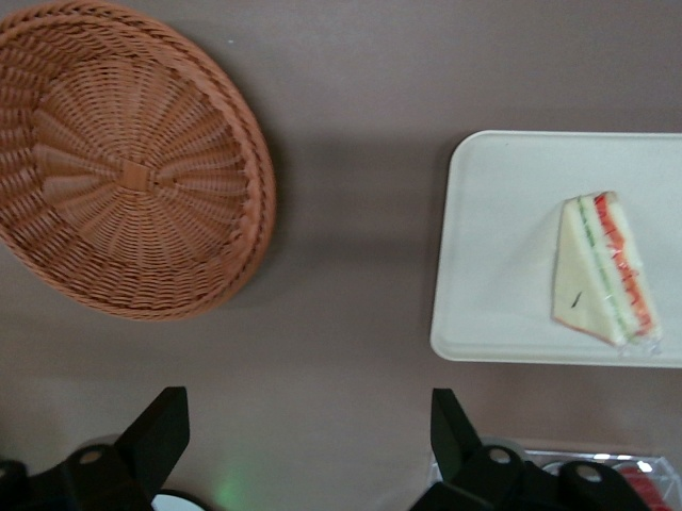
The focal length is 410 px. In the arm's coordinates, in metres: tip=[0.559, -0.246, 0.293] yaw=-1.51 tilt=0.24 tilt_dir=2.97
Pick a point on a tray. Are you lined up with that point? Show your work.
Tray: at (501, 234)
Going straight down, the gripper lands at: (345, 202)
Offset right in the picture ≈ 0.164 m
Offset up in the picture ≈ -0.034 m
Picture right, in the arm's axes = (cos(yaw), sin(yaw)) = (cos(-1.51), sin(-1.51)) = (0.061, -0.998)
Picture up, in the arm's axes = (-sin(yaw), cos(yaw)) = (0.998, 0.061)
Move = offset right · picture right + offset up · picture up = 0.164 · (0.061, -0.998) + (-0.034) · (0.998, 0.061) = (-0.024, -0.166) m
Target = tip + move = (0.559, -0.246) + (-0.024, -0.166) = (0.535, -0.412) m
Distance to move = √((-0.024)² + (-0.166)²) = 0.168 m
Lined up (within 0.02 m)? 0.168 ≥ 0.02, so no
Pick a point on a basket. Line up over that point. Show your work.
Basket: at (127, 176)
Going straight down, the gripper lands at: (345, 202)
Offset right in the picture ≈ -0.221 m
Offset up in the picture ≈ 0.030 m
Picture right, in the arm's axes = (cos(yaw), sin(yaw)) = (cos(-1.51), sin(-1.51)) = (0.061, -0.998)
Picture up, in the arm's axes = (-sin(yaw), cos(yaw)) = (0.998, 0.061)
Move = offset right · picture right + offset up · picture up = -0.221 · (0.061, -0.998) + 0.030 · (0.998, 0.061) = (0.016, 0.222) m
Target = tip + move = (0.559, -0.246) + (0.016, 0.222) = (0.575, -0.024) m
Distance to move = √(0.016² + 0.222²) = 0.223 m
Lined up before the move (within 0.02 m)? 0.223 ≥ 0.02, so no
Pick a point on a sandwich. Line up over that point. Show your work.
Sandwich: at (602, 269)
Going straight down, the gripper lands at: (345, 202)
Offset right in the picture ≈ 0.240 m
Offset up in the picture ≈ -0.046 m
Picture right, in the arm's axes = (cos(yaw), sin(yaw)) = (cos(-1.51), sin(-1.51)) = (0.061, -0.998)
Picture up, in the arm's axes = (-sin(yaw), cos(yaw)) = (0.998, 0.061)
Move = offset right · picture right + offset up · picture up = 0.240 · (0.061, -0.998) + (-0.046) · (0.998, 0.061) = (-0.031, -0.242) m
Target = tip + move = (0.559, -0.246) + (-0.031, -0.242) = (0.528, -0.488) m
Distance to move = √((-0.031)² + (-0.242)²) = 0.244 m
Lined up before the move (within 0.02 m)? 0.244 ≥ 0.02, so no
